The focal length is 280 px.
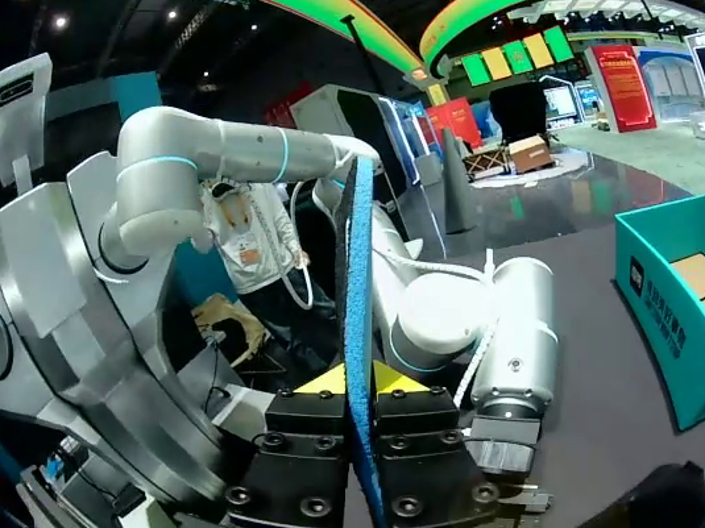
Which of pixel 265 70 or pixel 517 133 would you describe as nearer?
pixel 517 133

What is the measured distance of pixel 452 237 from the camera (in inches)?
124.67

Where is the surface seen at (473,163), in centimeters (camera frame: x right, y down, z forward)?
(232.0, -193.3, 477.6)

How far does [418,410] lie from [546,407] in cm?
24.5

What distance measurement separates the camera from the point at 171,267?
1.768ft

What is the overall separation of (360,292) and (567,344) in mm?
444

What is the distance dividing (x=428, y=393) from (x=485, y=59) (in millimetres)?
7669

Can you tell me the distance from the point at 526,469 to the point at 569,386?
8.90 inches

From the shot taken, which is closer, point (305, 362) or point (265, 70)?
point (305, 362)

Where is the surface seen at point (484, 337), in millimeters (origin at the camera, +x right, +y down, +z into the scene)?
(147, 83, 280)

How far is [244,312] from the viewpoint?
2094 millimetres

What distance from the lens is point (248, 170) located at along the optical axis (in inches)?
15.23

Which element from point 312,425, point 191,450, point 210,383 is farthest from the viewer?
point 210,383

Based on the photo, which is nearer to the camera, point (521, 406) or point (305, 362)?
point (521, 406)

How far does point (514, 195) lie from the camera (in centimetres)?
354.7

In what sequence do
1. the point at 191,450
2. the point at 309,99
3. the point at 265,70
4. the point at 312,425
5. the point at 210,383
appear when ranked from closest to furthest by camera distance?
the point at 312,425, the point at 191,450, the point at 210,383, the point at 309,99, the point at 265,70

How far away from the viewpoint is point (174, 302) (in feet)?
2.65

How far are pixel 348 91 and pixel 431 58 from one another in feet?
9.12

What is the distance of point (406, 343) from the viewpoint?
0.32 meters

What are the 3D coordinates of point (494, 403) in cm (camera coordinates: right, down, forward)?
(14.0, 14.0, 22.6)

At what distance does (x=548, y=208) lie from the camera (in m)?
2.70

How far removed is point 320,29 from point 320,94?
2485mm

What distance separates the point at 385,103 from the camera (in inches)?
222.55
